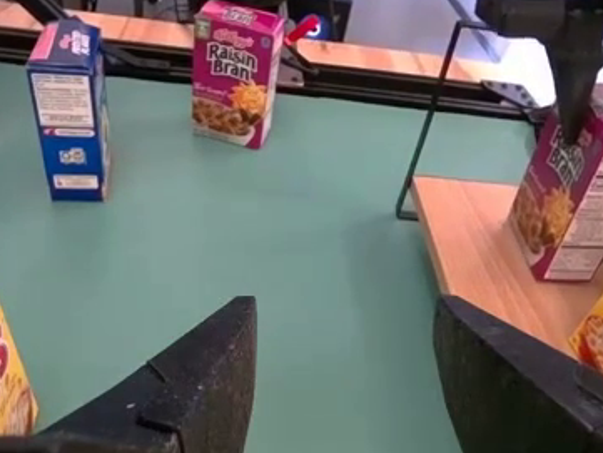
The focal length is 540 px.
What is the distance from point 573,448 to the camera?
0.199 feet

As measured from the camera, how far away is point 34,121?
20.82 inches

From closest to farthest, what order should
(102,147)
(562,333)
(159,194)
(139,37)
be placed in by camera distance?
(562,333) < (102,147) < (159,194) < (139,37)

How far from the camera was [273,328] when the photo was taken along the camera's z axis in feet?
1.257

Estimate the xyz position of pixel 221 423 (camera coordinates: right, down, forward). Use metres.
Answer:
(-0.011, 0.028, 0.077)

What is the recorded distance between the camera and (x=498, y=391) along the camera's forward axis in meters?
0.077

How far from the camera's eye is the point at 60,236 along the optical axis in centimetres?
41.9

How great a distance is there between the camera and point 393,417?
344 millimetres

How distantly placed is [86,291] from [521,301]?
30.6 centimetres

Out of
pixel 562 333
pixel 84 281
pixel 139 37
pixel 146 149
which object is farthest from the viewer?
pixel 139 37

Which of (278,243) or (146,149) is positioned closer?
(278,243)

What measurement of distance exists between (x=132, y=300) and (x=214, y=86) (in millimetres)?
229

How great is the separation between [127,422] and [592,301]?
39.9 centimetres

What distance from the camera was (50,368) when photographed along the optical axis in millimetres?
335

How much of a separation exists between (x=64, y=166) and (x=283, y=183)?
18.9cm

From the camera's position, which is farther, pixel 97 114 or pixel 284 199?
pixel 284 199

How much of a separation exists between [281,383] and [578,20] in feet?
0.906

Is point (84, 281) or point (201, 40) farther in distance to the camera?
point (201, 40)

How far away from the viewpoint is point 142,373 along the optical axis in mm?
73

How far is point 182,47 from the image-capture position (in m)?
0.675

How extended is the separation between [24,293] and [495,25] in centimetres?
34.5

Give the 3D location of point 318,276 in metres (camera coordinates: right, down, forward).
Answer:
(0.013, 0.039, 0.428)

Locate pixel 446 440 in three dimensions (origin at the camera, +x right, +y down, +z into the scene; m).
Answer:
(0.091, 0.134, 0.337)
